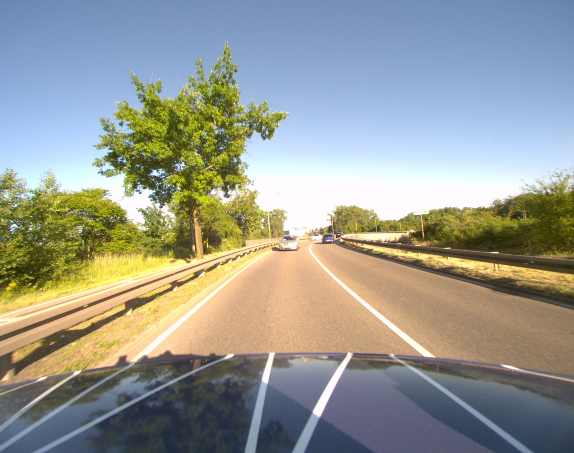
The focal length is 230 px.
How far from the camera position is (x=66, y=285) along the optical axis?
862cm

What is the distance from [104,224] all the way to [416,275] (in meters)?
18.2

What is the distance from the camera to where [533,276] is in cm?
684

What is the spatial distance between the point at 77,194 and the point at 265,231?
91.8ft

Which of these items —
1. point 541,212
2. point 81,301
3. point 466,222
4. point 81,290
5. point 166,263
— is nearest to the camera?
point 81,301

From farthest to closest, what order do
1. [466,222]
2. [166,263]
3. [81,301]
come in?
[466,222] → [166,263] → [81,301]

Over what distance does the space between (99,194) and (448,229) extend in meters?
23.0

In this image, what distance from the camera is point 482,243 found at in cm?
1232

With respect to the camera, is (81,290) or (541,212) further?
(541,212)

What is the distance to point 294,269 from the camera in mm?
10727

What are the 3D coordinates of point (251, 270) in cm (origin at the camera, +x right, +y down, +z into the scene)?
(-173, 208, 1086)

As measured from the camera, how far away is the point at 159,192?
10.2 meters

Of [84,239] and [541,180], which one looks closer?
[541,180]

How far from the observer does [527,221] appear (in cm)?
1111

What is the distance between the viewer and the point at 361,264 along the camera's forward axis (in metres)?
11.7

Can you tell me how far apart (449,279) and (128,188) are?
11.5 metres

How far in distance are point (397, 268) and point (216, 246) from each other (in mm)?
15216

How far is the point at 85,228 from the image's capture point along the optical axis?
13301mm

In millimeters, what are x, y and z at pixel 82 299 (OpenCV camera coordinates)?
(-6248, 2213, 6562)

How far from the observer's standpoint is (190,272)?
648 cm

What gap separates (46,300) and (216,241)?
14.0m

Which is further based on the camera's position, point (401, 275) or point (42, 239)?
point (42, 239)

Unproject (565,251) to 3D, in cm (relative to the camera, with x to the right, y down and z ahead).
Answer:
(1002, 95, 908)
